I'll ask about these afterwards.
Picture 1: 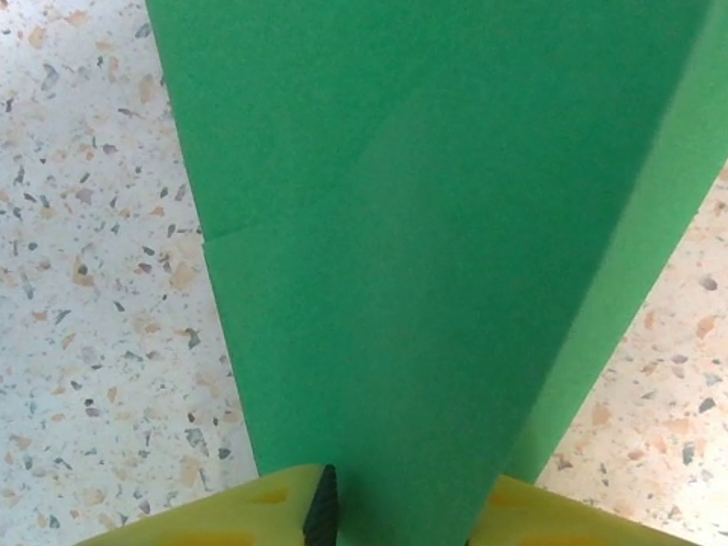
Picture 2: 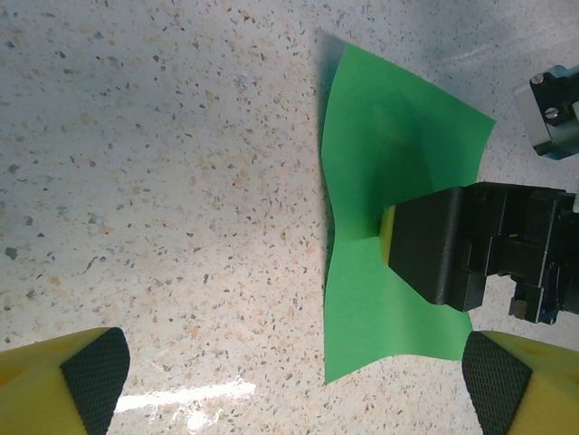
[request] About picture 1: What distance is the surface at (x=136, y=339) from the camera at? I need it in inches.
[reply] It's 4.3 in away.
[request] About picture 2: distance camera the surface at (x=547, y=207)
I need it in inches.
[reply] I'd say 5.9 in.
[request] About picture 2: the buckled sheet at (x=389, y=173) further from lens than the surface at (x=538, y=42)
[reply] nope
